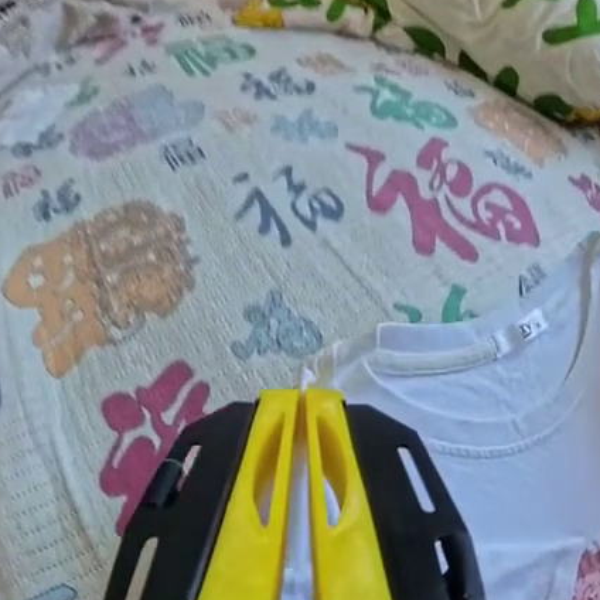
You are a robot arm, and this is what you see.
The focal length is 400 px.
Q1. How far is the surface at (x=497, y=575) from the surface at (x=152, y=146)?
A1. Approximately 0.517m.

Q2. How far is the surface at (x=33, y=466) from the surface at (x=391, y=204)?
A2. Approximately 0.375m.

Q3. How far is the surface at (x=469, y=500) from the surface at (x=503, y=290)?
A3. Approximately 0.189m.

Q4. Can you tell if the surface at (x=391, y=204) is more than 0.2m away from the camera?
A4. Yes.

